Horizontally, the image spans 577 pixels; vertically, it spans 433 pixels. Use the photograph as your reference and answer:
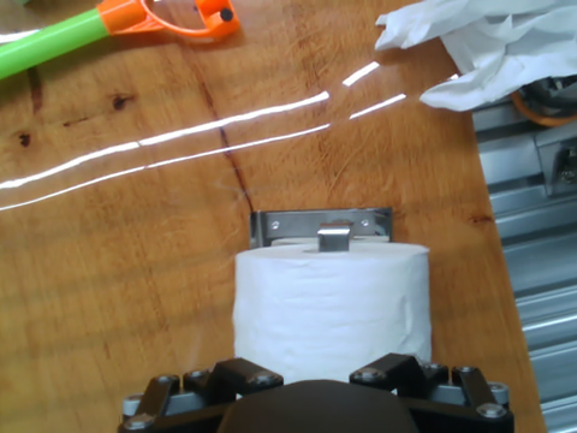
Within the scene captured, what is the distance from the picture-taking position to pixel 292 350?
281mm

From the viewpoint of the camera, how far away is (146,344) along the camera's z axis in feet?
1.31

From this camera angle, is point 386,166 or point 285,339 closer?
point 285,339

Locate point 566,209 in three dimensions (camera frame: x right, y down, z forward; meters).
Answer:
(0.202, -0.005, 0.383)

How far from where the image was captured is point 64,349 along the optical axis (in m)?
0.40

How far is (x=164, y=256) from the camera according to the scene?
398 mm

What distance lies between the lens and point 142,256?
0.40 meters

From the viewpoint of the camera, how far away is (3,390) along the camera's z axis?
1.326 ft

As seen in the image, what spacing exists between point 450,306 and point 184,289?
19.2 cm

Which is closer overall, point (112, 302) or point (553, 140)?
point (553, 140)

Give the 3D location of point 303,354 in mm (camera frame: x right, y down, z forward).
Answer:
(8, 70, 279)

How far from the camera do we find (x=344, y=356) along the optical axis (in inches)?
10.76

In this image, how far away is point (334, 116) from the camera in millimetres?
390

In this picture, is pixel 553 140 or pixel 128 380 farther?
pixel 128 380

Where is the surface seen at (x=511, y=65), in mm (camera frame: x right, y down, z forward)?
(146, -99, 347)

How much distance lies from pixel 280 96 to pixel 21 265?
221 millimetres

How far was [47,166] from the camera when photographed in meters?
0.40

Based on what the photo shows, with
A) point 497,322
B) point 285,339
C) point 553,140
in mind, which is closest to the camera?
point 285,339

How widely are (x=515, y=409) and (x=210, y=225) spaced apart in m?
0.26

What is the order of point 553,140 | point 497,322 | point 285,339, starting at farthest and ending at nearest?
point 497,322
point 553,140
point 285,339

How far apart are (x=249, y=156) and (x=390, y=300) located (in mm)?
167

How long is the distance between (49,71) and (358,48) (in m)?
0.22

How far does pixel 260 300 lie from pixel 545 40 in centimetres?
24.8
